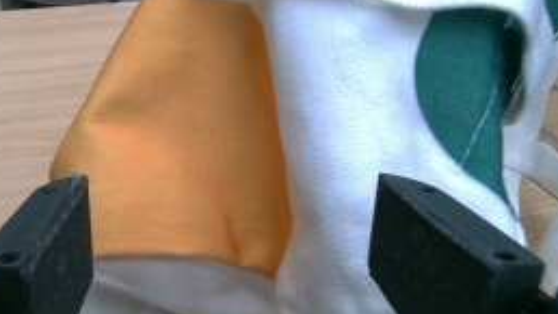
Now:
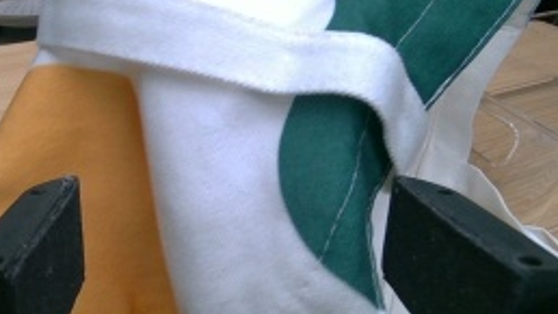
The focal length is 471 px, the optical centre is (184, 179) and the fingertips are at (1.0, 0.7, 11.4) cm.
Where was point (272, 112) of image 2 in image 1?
[408, 29]
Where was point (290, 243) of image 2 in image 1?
[429, 149]
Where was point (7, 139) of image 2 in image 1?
[127, 53]
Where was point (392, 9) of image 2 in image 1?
out of view
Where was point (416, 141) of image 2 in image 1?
[542, 73]
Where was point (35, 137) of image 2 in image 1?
[154, 53]
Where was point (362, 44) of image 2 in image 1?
out of view
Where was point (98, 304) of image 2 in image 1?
[202, 221]
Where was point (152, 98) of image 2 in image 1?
[284, 13]
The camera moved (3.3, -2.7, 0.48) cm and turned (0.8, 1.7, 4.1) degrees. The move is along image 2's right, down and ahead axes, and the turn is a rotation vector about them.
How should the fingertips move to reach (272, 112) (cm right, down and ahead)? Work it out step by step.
Same point in image 1: (408, 29)
Lens distortion: small
Corrected for the turn = (408, 29) rotated by (-0.8, -1.7, -4.1) degrees = (379, 23)
Parallax in x = 379 - 272 = 107 px
Pixels from centre = 379 - 184 = 195 px
Depth = (focal length * move right - pixels from centre * move ahead) / parallax = (471 * 3.3 - 195 * 0.48) / 107 = (1554.3 - 93.6) / 107 = 1460.7 / 107 = 13.7 cm
Right of the camera = (x - centre x) * depth / focal length = (272 - 184) * 13.7 / 471 = 2.6 cm
Down from the camera = (y - centre y) * depth / focal length = (112 - 179) * 13.7 / 471 = -1.9 cm
From the fingertips = (right, down, depth) - fingertips = (2.6, -1.9, 13.7) - (1.0, 0.7, 11.4) = (1.6, -2.6, 2.3) cm
Between the fingers? no
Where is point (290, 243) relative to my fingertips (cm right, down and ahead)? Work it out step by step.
Same point in image 1: (429, 149)
Lens distortion: small
Corrected for the turn = (429, 149) rotated by (-0.8, -1.7, -4.1) degrees = (409, 139)
Parallax in x = 409 - 290 = 119 px
Pixels from centre = 409 - 184 = 225 px
Depth = (focal length * move right - pixels from centre * move ahead) / parallax = (471 * 3.3 - 225 * 0.48) / 119 = (1554.3 - 108) / 119 = 1446.3 / 119 = 12.2 cm
Right of the camera = (x - centre x) * depth / focal length = (290 - 184) * 12.2 / 471 = 2.7 cm
Down from the camera = (y - centre y) * depth / focal length = (243 - 179) * 12.2 / 471 = 1.7 cm
From the fingertips = (right, down, depth) - fingertips = (2.7, 1.7, 12.2) - (1.0, 0.7, 11.4) = (1.7, 1.0, 0.8) cm
Between the fingers? maybe
